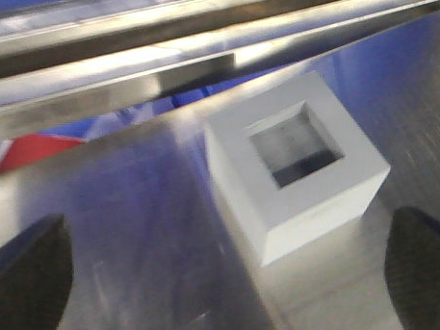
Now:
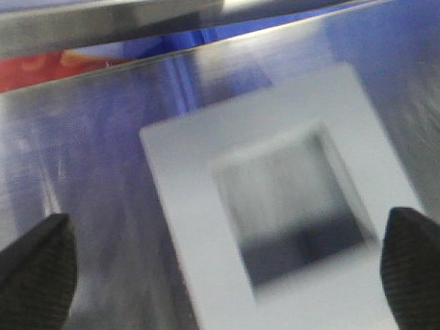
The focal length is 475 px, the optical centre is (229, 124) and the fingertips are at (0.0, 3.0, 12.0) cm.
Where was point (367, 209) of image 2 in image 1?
[336, 141]
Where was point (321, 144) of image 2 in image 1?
[307, 117]
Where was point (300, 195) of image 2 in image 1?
[299, 146]
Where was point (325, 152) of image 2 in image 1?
[310, 121]
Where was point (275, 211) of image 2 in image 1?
[286, 155]
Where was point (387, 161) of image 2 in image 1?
[344, 115]
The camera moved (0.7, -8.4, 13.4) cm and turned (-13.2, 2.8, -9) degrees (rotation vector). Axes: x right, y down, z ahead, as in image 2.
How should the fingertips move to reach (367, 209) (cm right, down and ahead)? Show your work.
Same point in image 1: (336, 141)
Lens distortion: small
With the camera's turn undone = (336, 141) rotated by (13.2, -2.8, 9) degrees = (318, 46)
Parallax in y = 46 − 209 = -163 px
Pixels from centre = 46 − 124 = -78 px
Depth = (focal length × move down − pixels from centre × move ahead) / parallax = (475 × (-8.4) − (-78) × 13.4) / (-163) = (-3990 − (-1045.2)) / (-163) = -2944.8 / (-163) = 18.1 cm
Right of the camera = (x − centre x) × depth / focal length = (367 − 229) × 18.1 / 475 = 5.3 cm
Down from the camera = (y − centre y) × depth / focal length = (209 − 124) × 18.1 / 475 = 3.2 cm
From the fingertips = (right, down, depth) − fingertips = (5.3, 3.2, 18.1) − (0.0, 3.0, 12.0) = (5.3, 0.2, 6.1) cm
Between the fingers? no
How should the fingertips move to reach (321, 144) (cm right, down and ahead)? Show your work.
Same point in image 1: (307, 117)
Lens distortion: small
With the camera's turn undone = (307, 117) rotated by (13.2, -2.8, 9) degrees = (294, 17)
Parallax in y = 17 − 144 = -127 px
Pixels from centre = 17 − 124 = -107 px
Depth = (focal length × move down − pixels from centre × move ahead) / parallax = (475 × (-8.4) − (-107) × 13.4) / (-127) = (-3990 − (-1433.8)) / (-127) = -2556.2 / (-127) = 20.1 cm
Right of the camera = (x − centre x) × depth / focal length = (321 − 229) × 20.1 / 475 = 3.9 cm
Down from the camera = (y − centre y) × depth / focal length = (144 − 124) × 20.1 / 475 = 0.8 cm
From the fingertips = (right, down, depth) − fingertips = (3.9, 0.8, 20.1) − (0.0, 3.0, 12.0) = (3.9, -2.2, 8.1) cm
Between the fingers? no
